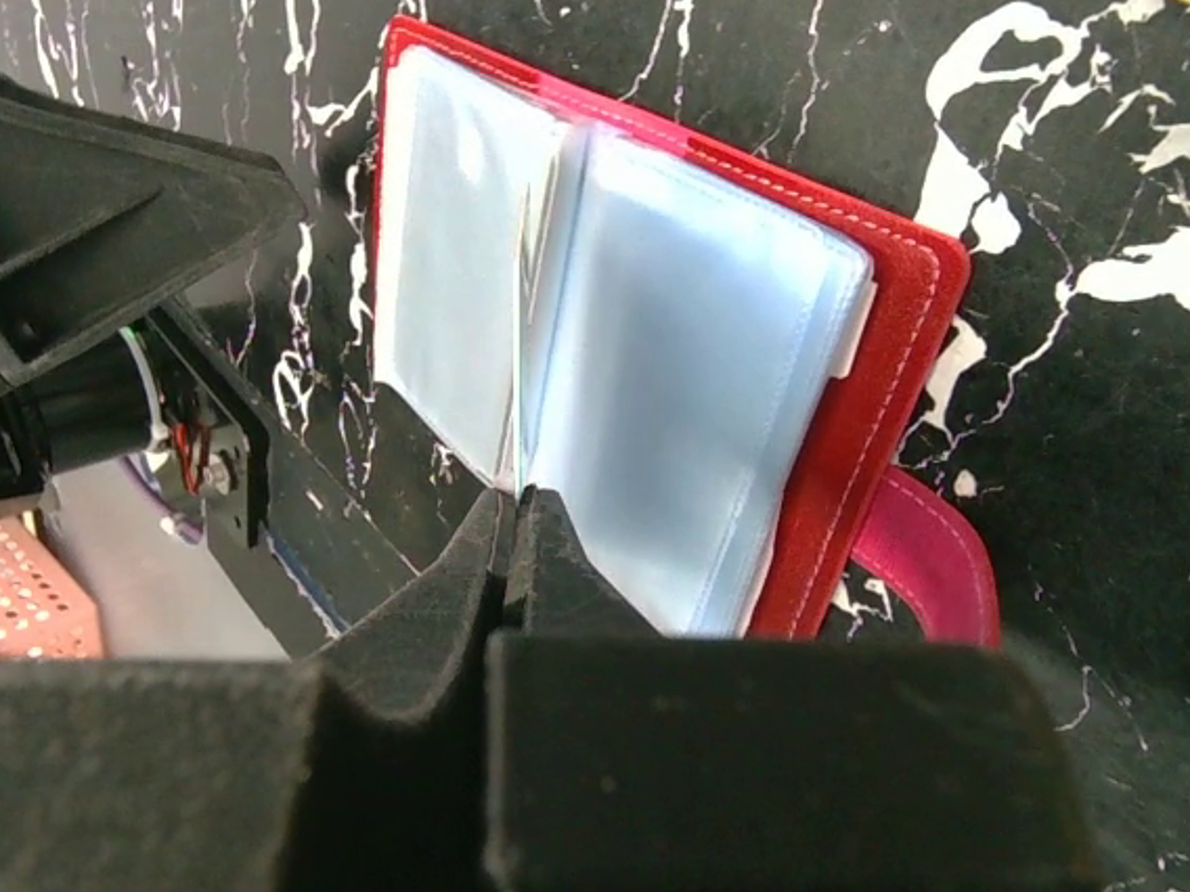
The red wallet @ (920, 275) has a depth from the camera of 5.7 inches.
